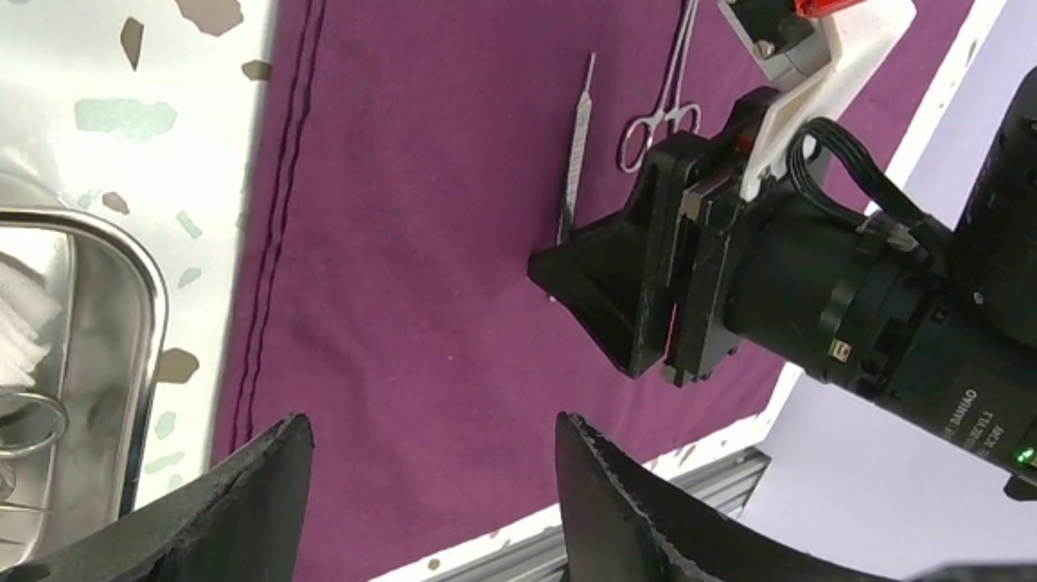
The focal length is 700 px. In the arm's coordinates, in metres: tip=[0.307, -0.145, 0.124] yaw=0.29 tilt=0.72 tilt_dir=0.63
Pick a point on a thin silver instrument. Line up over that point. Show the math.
Thin silver instrument: at (583, 101)
Where the gripper would land: (212, 220)
Gap right in the image ≈ 0.167 m
Gap up in the image ≈ 0.002 m
Image right, in the arm's axes = (cos(yaw), sin(yaw)) = (cos(0.29), sin(0.29)) = (0.958, 0.286)
Image up, in the arm's axes = (-sin(yaw), cos(yaw)) = (-0.286, 0.958)
Move = gap right * image right + gap up * image up = 0.167 * (0.958, 0.286) + 0.002 * (-0.286, 0.958) = (0.159, 0.050) m
Target = tip + move = (0.307, -0.145) + (0.159, 0.050) = (0.466, -0.095) m
Length of the move = sqrt(0.159^2 + 0.050^2) = 0.167 m
Lined up to begin with (within 0.02 m)? 0.167 >= 0.02, so no
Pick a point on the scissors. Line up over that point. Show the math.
Scissors: at (671, 114)
Where the gripper would land: (212, 220)
Gap right in the image ≈ 0.234 m
Gap up in the image ≈ -0.019 m, ignoring height (the point only appears above the landing spot because of the viewpoint)
Image right, in the arm's axes = (cos(yaw), sin(yaw)) = (cos(0.29), sin(0.29)) = (0.958, 0.286)
Image up, in the arm's axes = (-sin(yaw), cos(yaw)) = (-0.286, 0.958)
Move = gap right * image right + gap up * image up = 0.234 * (0.958, 0.286) + (-0.019) * (-0.286, 0.958) = (0.230, 0.049) m
Target = tip + move = (0.307, -0.145) + (0.230, 0.049) = (0.537, -0.096) m
Length of the move = sqrt(0.230^2 + 0.049^2) = 0.235 m
Lined up to begin with (within 0.02 m)? 0.235 >= 0.02, so no
